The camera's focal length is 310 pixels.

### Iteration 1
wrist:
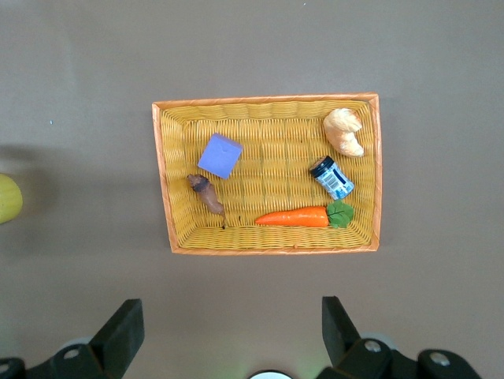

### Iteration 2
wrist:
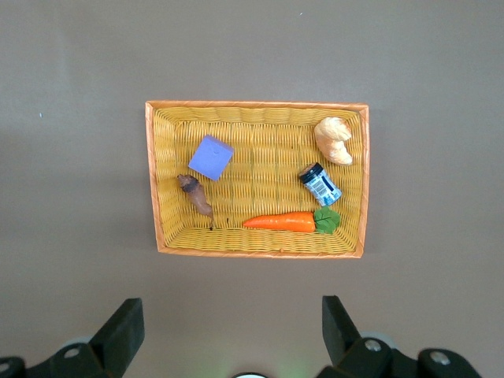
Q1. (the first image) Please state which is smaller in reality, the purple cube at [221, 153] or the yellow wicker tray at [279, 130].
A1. the purple cube

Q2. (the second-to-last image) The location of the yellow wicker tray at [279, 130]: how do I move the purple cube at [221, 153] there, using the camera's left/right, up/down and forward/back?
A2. 106 millimeters to the right, 51 millimeters up, 46 millimeters forward

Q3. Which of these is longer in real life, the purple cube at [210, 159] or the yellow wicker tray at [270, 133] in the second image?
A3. the yellow wicker tray

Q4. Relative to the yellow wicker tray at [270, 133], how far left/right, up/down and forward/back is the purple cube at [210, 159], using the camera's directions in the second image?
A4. 110 millimeters to the left, 54 millimeters down, 49 millimeters back

